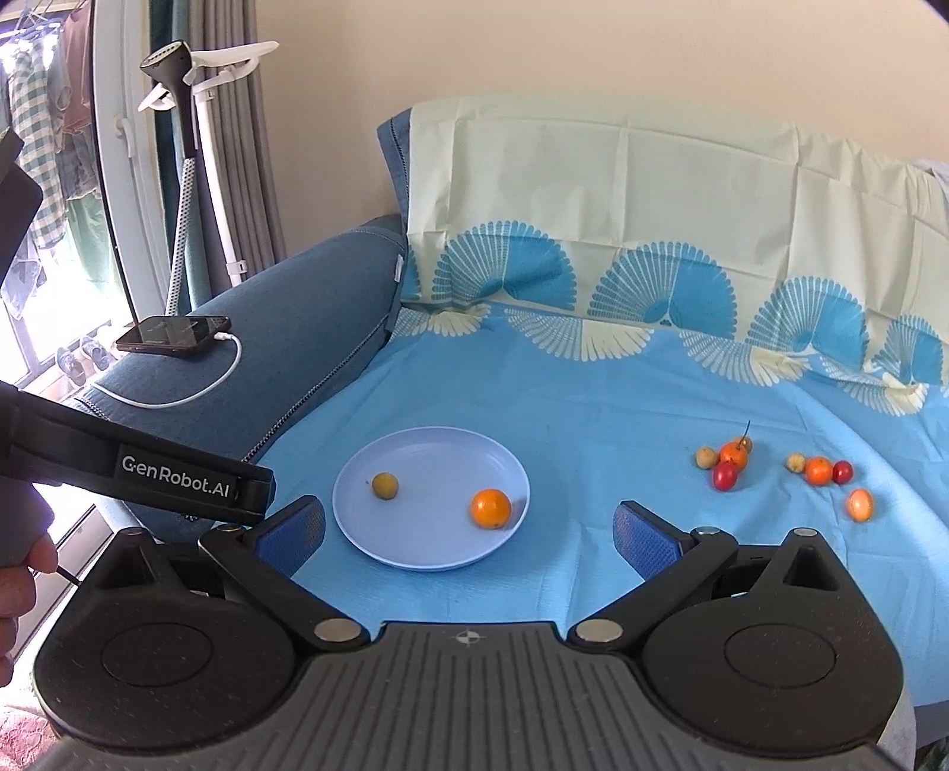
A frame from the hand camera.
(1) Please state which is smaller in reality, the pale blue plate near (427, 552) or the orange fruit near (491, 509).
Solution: the orange fruit
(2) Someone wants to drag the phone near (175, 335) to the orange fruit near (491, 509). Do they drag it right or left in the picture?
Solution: right
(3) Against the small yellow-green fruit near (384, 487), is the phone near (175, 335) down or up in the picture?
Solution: up
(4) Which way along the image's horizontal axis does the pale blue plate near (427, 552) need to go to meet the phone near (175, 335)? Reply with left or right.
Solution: left
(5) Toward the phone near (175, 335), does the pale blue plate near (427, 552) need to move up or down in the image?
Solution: up
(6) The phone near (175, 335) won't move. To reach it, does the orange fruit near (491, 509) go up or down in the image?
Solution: up
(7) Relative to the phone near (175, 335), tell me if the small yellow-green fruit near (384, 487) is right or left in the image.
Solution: right
